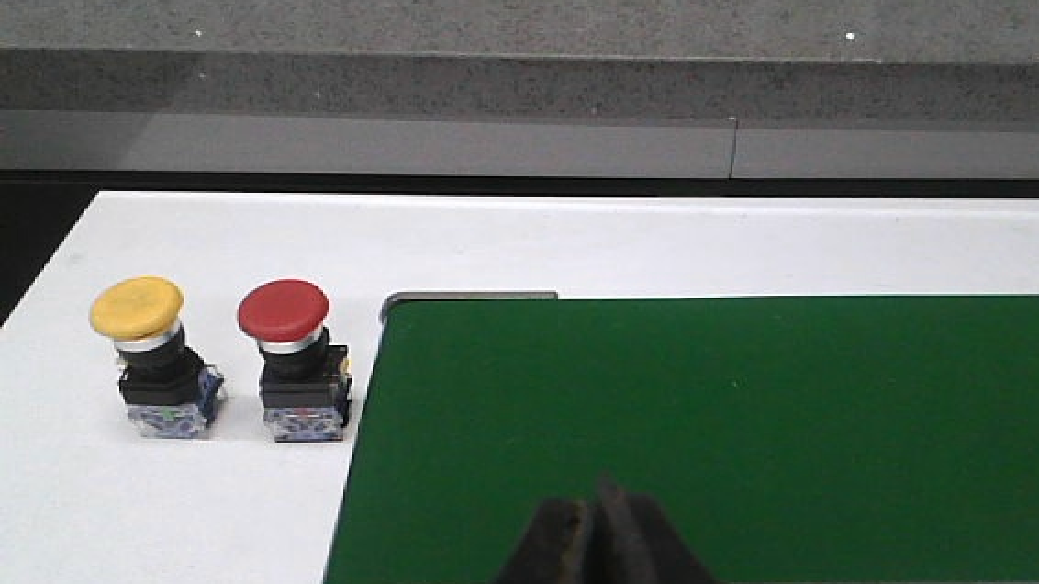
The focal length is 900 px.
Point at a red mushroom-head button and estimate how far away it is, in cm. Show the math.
Location: (283, 311)
Opposite edges: (239, 311), (327, 311)
Size in pixels = 327 - 239 = 88 px
Actual size ≈ 3.7 cm
Distance from the camera = focal length · actual size / size in pixels = 900 · 3.7 / 88 = 37.8 cm
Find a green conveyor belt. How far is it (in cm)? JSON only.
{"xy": [821, 439], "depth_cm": 34.7}
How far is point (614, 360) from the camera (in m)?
0.380
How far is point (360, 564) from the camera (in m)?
0.305
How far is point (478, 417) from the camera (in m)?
0.356
